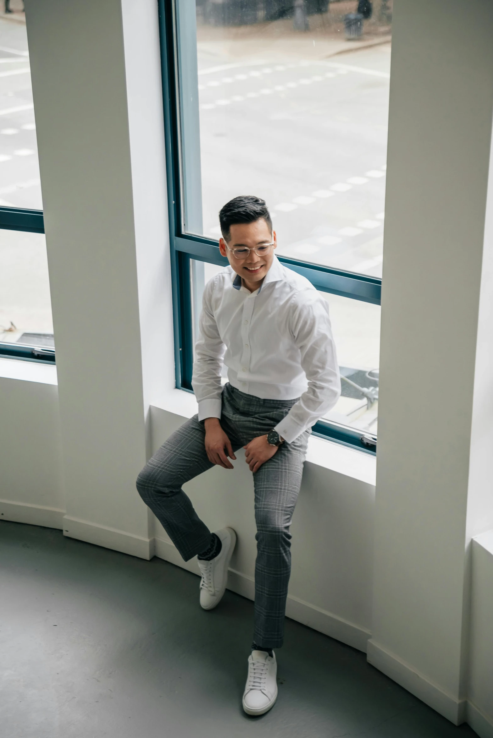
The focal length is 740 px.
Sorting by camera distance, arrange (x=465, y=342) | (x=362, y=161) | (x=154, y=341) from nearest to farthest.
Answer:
(x=465, y=342)
(x=362, y=161)
(x=154, y=341)

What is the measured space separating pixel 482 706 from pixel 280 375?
4.09 ft

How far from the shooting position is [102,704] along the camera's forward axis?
8.29 ft

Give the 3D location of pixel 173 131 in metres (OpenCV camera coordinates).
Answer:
(-0.30, -0.96, 2.98)

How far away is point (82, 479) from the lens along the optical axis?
3.39m

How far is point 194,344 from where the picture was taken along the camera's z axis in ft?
10.4

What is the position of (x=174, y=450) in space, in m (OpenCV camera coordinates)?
(-0.27, 0.31, 2.79)

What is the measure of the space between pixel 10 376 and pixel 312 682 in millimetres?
1911

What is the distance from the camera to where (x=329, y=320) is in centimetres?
250

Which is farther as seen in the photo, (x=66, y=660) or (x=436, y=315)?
(x=66, y=660)

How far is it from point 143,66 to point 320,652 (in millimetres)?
2304

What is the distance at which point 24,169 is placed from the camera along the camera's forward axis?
11.0 feet

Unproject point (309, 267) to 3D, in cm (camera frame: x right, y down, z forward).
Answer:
(23, -37, 272)

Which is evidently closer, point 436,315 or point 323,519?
point 436,315

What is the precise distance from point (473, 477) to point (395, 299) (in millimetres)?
579

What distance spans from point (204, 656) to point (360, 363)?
4.03 ft

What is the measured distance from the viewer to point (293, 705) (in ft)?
8.22

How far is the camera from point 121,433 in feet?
10.6

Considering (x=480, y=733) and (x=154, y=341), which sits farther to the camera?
(x=154, y=341)

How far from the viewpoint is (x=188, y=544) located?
112 inches

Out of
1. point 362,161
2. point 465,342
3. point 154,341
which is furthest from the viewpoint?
point 154,341

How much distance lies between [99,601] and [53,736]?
69 centimetres

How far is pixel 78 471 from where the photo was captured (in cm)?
338
